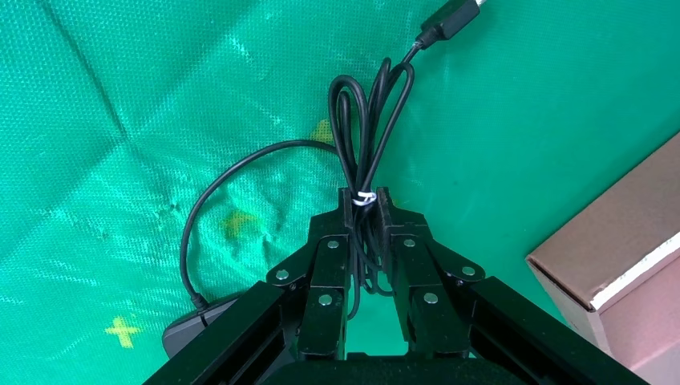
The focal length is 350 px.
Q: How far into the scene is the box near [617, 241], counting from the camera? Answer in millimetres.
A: approximately 219 millimetres
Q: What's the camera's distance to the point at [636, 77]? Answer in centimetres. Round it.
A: approximately 20 centimetres
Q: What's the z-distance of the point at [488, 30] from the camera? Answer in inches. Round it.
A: approximately 6 inches
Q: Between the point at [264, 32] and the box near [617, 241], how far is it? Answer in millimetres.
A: approximately 240 millimetres
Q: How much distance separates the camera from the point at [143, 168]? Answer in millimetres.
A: approximately 133 millimetres
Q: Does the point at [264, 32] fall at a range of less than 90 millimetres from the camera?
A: no
